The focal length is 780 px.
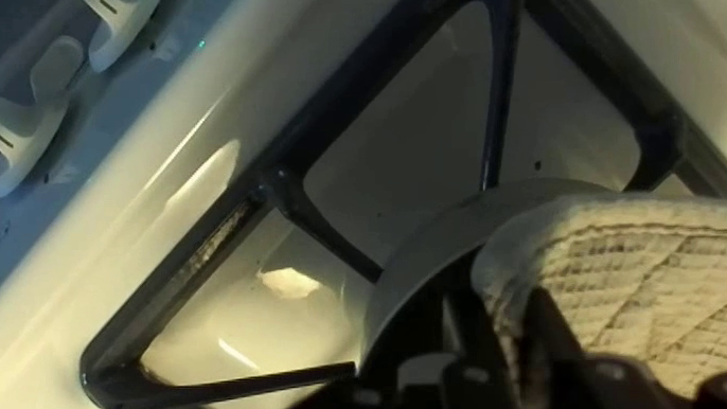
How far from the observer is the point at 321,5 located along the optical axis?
28.7cm

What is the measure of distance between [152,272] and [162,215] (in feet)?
0.090

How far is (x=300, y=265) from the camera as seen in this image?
0.362m

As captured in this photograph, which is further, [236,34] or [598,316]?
[236,34]

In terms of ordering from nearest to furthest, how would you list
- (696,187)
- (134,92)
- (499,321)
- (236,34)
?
(499,321), (236,34), (134,92), (696,187)

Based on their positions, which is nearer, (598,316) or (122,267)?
(598,316)

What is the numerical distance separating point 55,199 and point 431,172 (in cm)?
16.2

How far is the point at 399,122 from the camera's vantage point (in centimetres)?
34.5

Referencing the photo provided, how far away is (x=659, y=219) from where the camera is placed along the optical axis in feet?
0.560

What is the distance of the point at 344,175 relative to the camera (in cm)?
35.0

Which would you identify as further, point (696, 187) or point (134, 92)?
point (696, 187)

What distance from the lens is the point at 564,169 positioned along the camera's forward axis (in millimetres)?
363

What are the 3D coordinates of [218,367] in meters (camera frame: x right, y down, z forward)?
(-0.070, 0.079, 0.374)

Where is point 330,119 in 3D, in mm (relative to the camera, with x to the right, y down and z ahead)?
(-13, -33, 306)

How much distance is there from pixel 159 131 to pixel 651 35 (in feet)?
0.650

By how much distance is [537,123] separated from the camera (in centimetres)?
35.1

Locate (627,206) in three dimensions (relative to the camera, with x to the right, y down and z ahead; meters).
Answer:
(0.058, 0.000, 0.169)

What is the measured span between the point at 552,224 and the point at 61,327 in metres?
0.233

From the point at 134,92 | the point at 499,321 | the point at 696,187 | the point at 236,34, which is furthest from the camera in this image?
the point at 696,187

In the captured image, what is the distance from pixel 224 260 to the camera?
0.326 meters

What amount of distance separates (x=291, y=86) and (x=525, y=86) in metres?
0.103

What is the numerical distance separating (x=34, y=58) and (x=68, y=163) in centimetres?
10.6

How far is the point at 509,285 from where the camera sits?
0.163 metres
